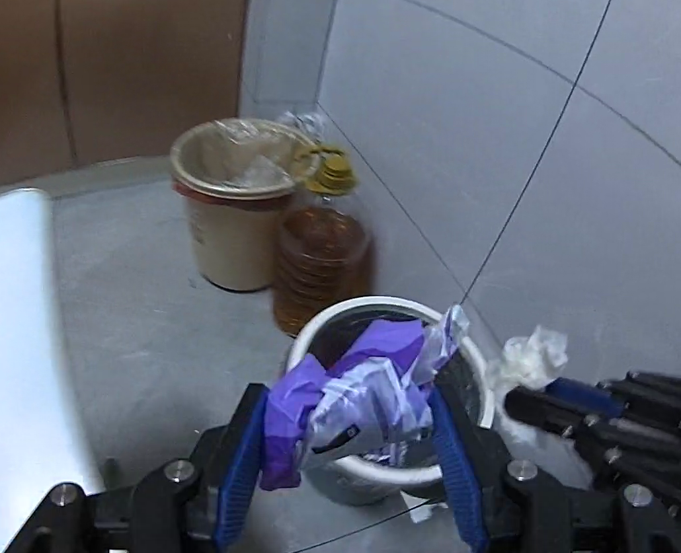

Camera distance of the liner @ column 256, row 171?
750 mm.
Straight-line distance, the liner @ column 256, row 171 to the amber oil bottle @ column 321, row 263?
250 mm.
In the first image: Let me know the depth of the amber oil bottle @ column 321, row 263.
639 mm.
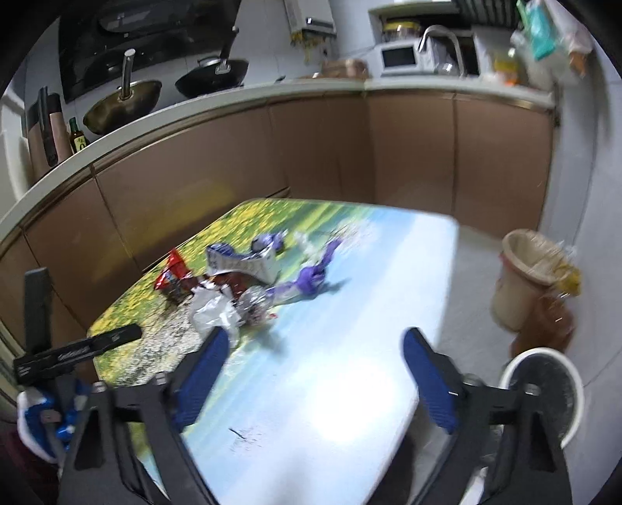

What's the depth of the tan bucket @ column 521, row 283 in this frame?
523 mm.
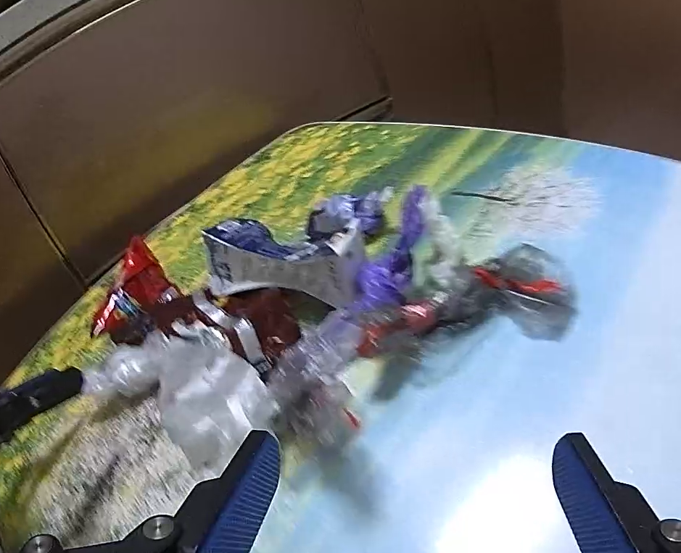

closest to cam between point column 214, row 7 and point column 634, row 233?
Point column 634, row 233.
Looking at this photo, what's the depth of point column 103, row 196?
528 mm.
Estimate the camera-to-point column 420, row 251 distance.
321 mm.
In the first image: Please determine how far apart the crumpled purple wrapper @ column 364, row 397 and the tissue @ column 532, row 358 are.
117 mm.
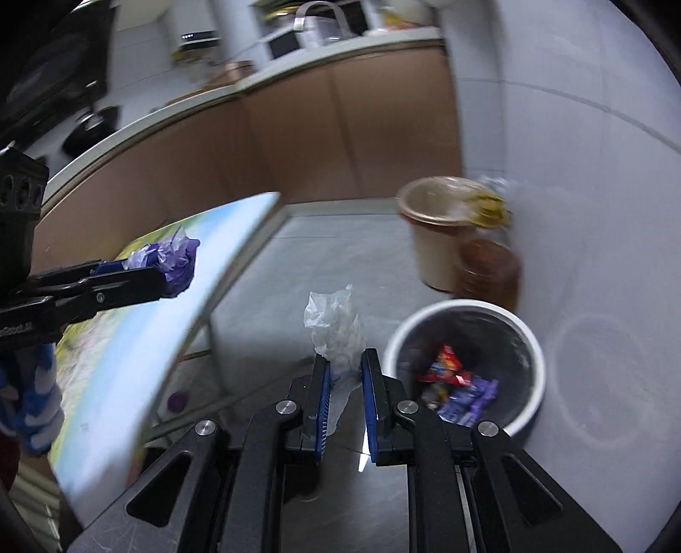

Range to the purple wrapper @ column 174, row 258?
120 mm.
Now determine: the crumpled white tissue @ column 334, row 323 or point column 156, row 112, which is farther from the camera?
Point column 156, row 112.
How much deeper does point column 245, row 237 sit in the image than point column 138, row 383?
142 mm.
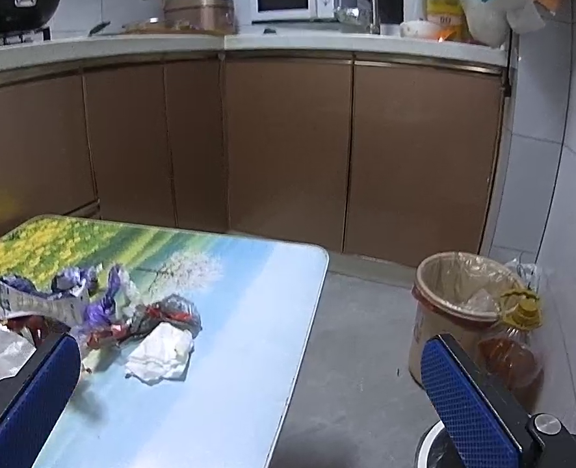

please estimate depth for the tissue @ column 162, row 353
376 mm.
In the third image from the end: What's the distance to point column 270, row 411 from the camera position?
211 mm.
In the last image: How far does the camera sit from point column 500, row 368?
676 mm.
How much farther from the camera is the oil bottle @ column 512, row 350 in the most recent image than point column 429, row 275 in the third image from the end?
413 mm.
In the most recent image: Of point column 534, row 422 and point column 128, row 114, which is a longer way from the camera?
Point column 128, row 114.
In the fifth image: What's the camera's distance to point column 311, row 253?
591 mm.
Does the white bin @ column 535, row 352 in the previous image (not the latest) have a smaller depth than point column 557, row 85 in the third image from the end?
Yep.
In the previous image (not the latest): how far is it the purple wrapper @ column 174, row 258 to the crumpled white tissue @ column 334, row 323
95 mm.
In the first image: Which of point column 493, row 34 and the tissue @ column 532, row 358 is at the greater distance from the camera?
Point column 493, row 34.
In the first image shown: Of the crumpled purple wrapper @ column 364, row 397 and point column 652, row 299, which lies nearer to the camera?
The crumpled purple wrapper @ column 364, row 397.
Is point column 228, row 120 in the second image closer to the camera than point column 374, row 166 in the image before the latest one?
Yep.
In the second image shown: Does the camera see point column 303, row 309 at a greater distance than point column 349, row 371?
Yep.
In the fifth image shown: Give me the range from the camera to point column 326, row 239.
1376 mm.
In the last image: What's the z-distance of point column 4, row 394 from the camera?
70 mm.
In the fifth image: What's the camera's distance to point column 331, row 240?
1368 mm.
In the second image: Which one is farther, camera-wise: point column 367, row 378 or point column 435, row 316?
Point column 435, row 316.
